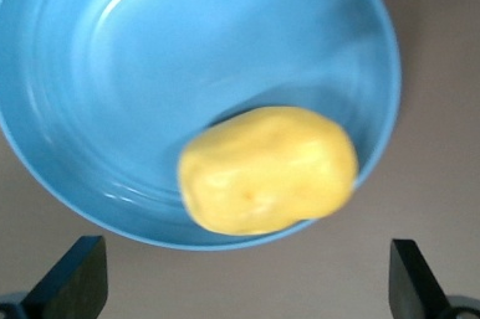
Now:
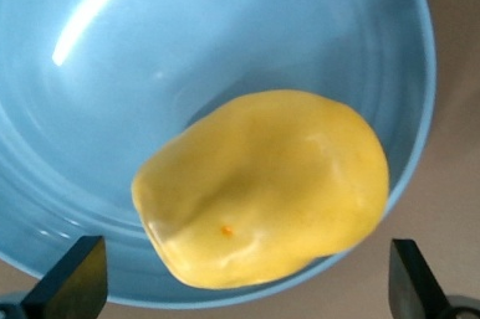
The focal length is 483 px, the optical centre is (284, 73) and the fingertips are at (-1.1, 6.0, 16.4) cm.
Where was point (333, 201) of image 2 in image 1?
[322, 184]
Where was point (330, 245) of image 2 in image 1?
[314, 212]
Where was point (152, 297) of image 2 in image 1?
[191, 242]
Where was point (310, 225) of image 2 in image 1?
[303, 198]
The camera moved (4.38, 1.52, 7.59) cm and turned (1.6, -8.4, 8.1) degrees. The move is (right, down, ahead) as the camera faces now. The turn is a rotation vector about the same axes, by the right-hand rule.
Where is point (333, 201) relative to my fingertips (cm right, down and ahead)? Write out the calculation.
Match in image 1: (322, 184)
Lens distortion: small
Corrected for the turn = (322, 184) rotated by (-1.6, 8.4, -8.1) degrees = (412, 189)
Parallax in x = 412 − 333 = 79 px
Pixels from centre = 412 − 284 = 128 px
Depth = (focal length × move right − pixels from centre × move ahead) ÷ parallax = (483 × 4.38 − 128 × 7.59) ÷ 79 = (2115.54 − 971.52) ÷ 79 = 1144.02 ÷ 79 = 14.5 cm
Right of the camera = (x − centre x) × depth ÷ focal length = (333 − 284) × 14.5 ÷ 483 = 1.5 cm
Down from the camera = (y − centre y) × depth ÷ focal length = (201 − 73) × 14.5 ÷ 483 = 3.8 cm
From the fingertips = (right, down, depth) − fingertips = (1.5, 3.8, 14.5) − (-1.1, 6.0, 16.4) = (2.6, -2.2, -1.9) cm
Between the fingers? no
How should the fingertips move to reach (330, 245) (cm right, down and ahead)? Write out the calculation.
Match in image 1: (314, 212)
Lens distortion: small
Corrected for the turn = (314, 212) rotated by (-1.6, 8.4, -8.1) degrees = (408, 219)
Parallax in x = 408 − 330 = 78 px
Pixels from centre = 408 − 284 = 124 px
Depth = (focal length × move right − pixels from centre × move ahead) ÷ parallax = (483 × 4.38 − 124 × 7.59) ÷ 78 = (2115.54 − 941.16) ÷ 78 = 1174.38 ÷ 78 = 15.1 cm
Right of the camera = (x − centre x) × depth ÷ focal length = (330 − 284) × 15.1 ÷ 483 = 1.4 cm
Down from the camera = (y − centre y) × depth ÷ focal length = (245 − 73) × 15.1 ÷ 483 = 5.4 cm
From the fingertips = (right, down, depth) − fingertips = (1.4, 5.4, 15.1) − (-1.1, 6.0, 16.4) = (2.5, -0.6, -1.3) cm
Between the fingers? maybe
